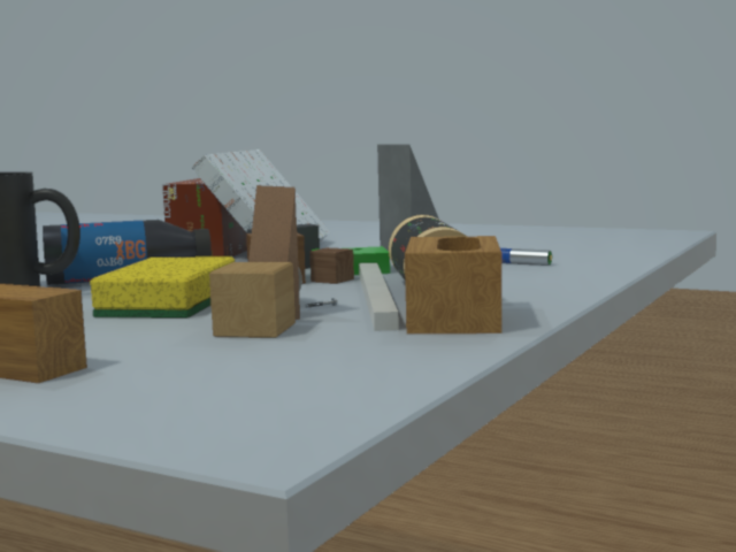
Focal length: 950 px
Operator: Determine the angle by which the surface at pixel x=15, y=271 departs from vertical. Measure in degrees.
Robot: 1 degree.
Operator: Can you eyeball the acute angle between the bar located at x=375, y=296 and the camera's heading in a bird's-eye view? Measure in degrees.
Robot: 3 degrees.
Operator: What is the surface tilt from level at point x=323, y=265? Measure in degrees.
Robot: 90 degrees.
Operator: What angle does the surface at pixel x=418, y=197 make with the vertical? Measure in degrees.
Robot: 0 degrees.
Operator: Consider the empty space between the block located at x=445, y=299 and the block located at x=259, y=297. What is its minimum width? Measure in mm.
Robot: 75 millimeters.
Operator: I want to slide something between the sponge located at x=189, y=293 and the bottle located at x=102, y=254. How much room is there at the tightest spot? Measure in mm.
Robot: 49 millimeters.
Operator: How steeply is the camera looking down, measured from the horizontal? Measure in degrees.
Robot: 9 degrees.
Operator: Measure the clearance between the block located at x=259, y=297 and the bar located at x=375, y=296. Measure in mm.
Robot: 51 millimeters.
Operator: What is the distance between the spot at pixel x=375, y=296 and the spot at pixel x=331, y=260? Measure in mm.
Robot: 134 millimeters.
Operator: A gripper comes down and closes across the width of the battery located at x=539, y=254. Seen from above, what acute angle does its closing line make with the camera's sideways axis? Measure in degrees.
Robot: 60 degrees.
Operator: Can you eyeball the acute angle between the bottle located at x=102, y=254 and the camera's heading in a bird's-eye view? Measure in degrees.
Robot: 73 degrees.
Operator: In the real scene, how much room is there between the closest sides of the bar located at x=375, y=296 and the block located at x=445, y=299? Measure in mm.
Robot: 6 millimeters.
